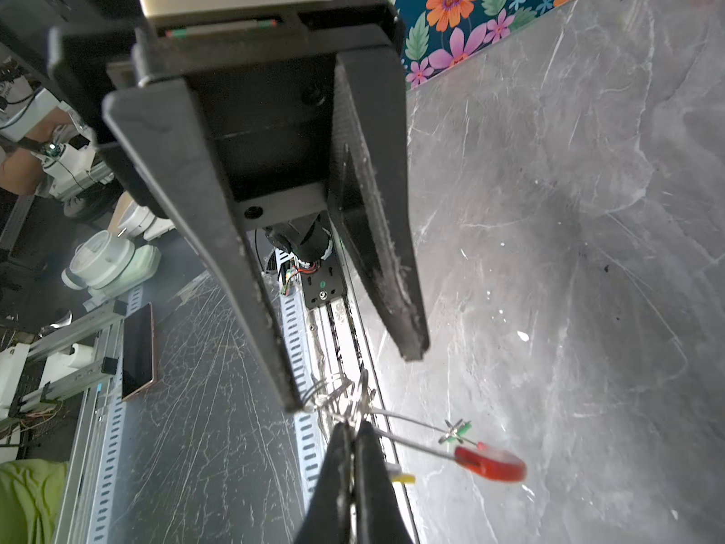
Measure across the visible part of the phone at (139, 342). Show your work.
Physical size ≈ 16.0 cm
Opposite edges: (139, 308), (139, 392)
Size in pixels = 392 - 308 = 84 px
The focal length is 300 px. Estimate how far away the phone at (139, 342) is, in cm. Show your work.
Distance from the camera = focal length · physical size / size in pixels = 300 · 16.0 / 84 = 57.1 cm
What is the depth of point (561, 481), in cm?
30.2
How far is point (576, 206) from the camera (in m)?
0.40
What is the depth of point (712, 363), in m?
0.30
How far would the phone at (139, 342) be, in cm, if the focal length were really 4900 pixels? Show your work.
Distance from the camera = focal length · physical size / size in pixels = 4900 · 16.0 / 84 = 933.3 cm
